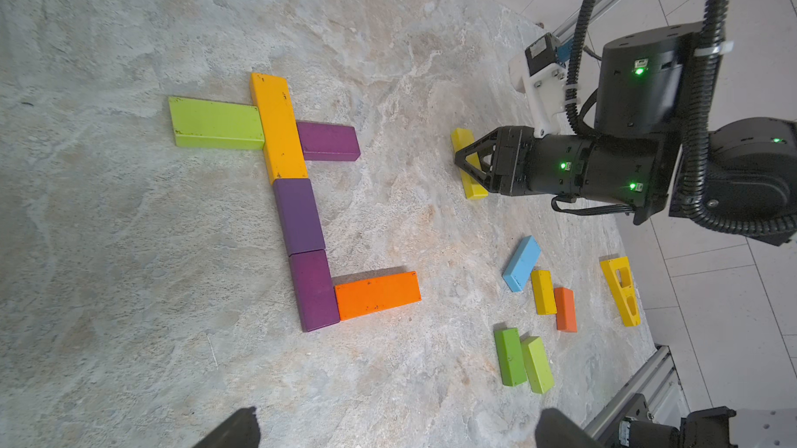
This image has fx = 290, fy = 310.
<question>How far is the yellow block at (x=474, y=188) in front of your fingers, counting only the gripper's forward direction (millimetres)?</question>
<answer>305 mm</answer>
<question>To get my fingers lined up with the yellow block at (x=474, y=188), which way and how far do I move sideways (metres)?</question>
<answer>Right by 0.095 m</answer>
